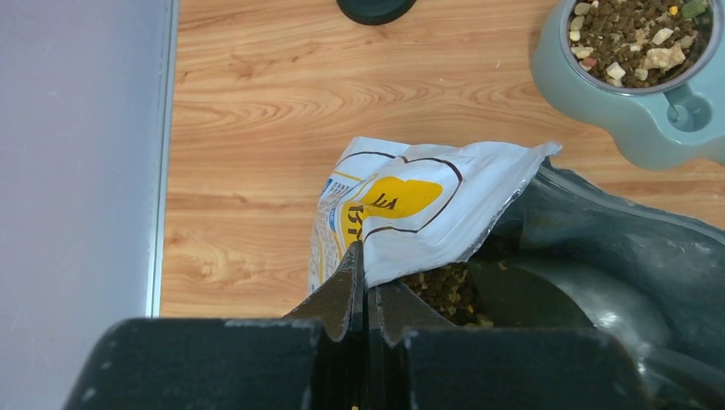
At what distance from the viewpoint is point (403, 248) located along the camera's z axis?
0.120m

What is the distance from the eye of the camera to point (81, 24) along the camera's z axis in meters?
0.434

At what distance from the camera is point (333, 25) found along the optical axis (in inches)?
18.16

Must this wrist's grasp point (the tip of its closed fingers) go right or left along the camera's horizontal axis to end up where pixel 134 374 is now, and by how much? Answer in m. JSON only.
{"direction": "left", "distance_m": 0.019}

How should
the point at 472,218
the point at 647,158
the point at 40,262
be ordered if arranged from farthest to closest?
the point at 40,262 → the point at 647,158 → the point at 472,218

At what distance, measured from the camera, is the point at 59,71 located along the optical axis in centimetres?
41.2

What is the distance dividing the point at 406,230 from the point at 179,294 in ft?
1.446

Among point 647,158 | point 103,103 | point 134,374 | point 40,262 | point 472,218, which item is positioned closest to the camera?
point 134,374

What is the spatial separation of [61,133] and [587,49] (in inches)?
22.53

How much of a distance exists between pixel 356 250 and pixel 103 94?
49.1 cm

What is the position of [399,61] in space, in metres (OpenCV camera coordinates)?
(0.036, -0.175, 0.439)

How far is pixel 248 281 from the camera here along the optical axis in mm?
455

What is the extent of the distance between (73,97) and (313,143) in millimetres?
284

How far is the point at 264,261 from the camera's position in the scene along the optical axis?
0.453 metres

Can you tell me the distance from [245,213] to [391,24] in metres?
0.293

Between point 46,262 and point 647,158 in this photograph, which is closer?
point 647,158

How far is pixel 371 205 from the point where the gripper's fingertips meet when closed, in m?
0.020

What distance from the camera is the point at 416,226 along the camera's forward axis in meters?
0.130

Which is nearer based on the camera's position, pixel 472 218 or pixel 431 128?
pixel 472 218

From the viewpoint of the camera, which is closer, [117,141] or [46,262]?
[46,262]

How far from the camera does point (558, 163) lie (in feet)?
1.291

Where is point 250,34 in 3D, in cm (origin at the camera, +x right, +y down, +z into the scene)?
(-15.7, -23.0, 48.5)

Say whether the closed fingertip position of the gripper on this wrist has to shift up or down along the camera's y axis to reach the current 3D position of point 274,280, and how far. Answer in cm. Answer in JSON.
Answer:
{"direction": "down", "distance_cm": 7.0}

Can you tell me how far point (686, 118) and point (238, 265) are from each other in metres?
0.492

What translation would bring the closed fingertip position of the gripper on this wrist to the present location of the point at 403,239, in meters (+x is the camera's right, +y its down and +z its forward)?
(0.013, -0.007, -0.024)

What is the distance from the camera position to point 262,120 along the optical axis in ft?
1.544

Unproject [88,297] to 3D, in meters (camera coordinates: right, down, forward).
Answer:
(-0.343, 0.109, 0.446)
